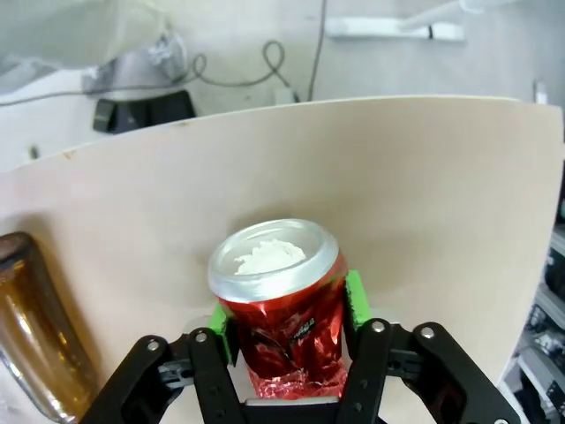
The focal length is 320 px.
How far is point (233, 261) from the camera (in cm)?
11.9
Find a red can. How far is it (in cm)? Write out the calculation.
Position in the image: (275, 266)
Edges: (225, 309), (342, 309)
Span in pixels = 342 - 225 = 117 px
Actual span ≈ 4.5 cm
Depth = focal length · actual span / span in pixels = 320 · 4.5 / 117 = 12.3 cm
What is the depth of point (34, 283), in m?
0.129
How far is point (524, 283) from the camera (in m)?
0.154
